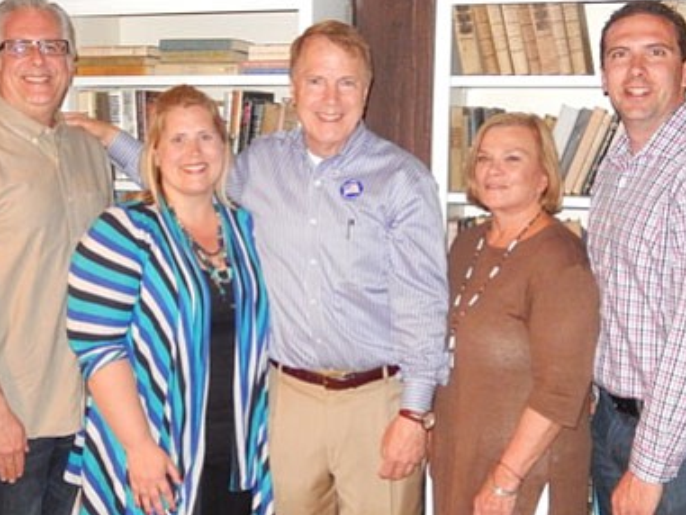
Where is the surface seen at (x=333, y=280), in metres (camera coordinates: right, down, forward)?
(-0.02, 0.05, 2.26)

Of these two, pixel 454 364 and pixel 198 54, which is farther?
pixel 198 54

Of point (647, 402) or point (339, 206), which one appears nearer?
point (647, 402)

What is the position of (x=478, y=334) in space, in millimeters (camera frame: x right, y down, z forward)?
(288, 164, 2082)

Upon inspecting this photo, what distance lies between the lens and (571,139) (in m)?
2.70

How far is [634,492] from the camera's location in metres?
1.93

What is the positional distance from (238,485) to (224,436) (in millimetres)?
134

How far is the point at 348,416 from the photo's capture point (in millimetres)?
2280

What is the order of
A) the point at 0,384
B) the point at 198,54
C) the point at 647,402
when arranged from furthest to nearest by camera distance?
1. the point at 198,54
2. the point at 0,384
3. the point at 647,402

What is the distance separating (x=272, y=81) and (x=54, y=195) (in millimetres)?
777

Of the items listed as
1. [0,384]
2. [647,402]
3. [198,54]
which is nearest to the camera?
[647,402]

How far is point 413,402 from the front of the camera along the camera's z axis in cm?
221

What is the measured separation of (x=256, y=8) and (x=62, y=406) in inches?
46.6

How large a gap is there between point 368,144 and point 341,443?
0.71 m

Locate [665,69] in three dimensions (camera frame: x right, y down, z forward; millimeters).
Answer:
(658, -383, 2023)

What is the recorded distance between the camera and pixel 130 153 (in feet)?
8.72

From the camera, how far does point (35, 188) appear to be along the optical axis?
7.47ft

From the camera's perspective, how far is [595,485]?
85.1 inches

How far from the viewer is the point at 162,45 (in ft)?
9.64

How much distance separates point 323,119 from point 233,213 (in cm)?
31

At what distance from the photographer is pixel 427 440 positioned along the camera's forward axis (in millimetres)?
2271

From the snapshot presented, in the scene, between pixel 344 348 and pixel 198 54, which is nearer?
pixel 344 348

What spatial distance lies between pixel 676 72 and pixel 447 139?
0.72 metres
